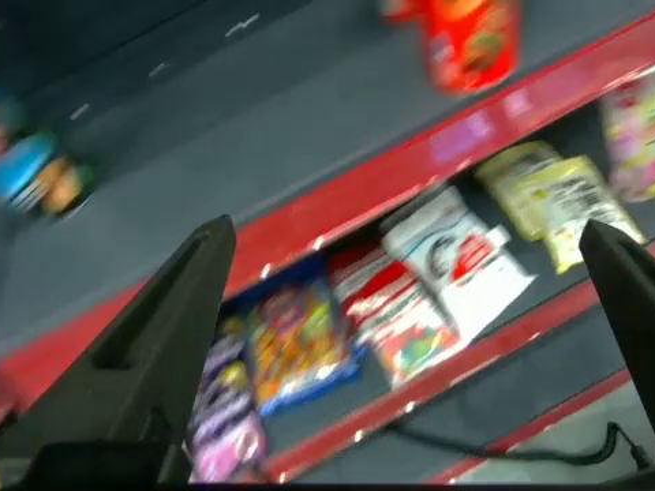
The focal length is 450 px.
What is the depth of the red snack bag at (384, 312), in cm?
72.3
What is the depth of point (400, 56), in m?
0.40
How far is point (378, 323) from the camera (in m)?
0.69
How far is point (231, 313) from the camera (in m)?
0.80
